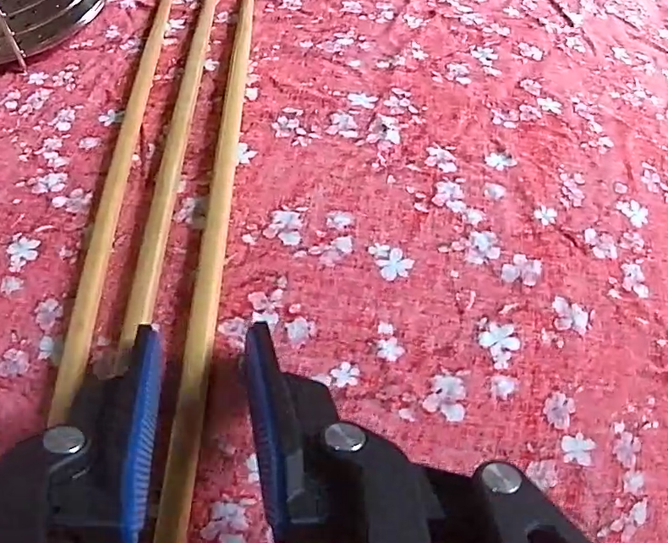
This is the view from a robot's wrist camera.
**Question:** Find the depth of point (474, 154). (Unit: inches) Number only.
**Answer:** 6.9

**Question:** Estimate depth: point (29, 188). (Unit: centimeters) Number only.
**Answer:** 15.9

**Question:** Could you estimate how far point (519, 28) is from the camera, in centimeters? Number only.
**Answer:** 22.3

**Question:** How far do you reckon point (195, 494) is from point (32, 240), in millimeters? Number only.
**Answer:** 97

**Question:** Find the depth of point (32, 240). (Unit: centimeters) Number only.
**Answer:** 14.7

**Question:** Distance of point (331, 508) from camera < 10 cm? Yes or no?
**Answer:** Yes.

